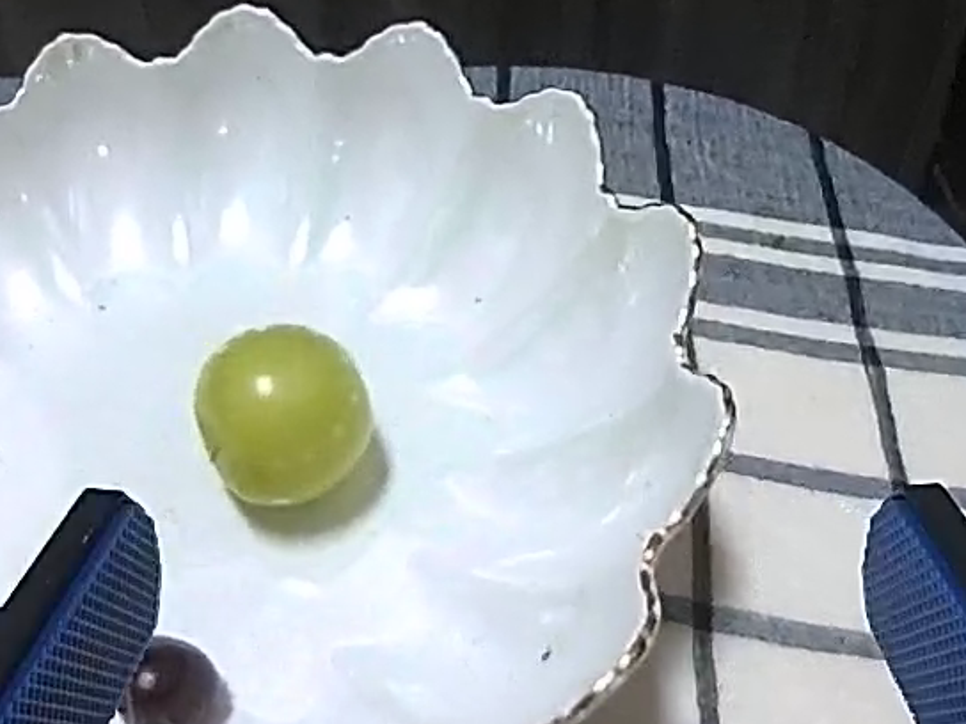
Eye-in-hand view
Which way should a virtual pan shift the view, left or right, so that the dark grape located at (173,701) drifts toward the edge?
right
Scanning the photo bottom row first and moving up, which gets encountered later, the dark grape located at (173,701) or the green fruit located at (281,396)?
the green fruit
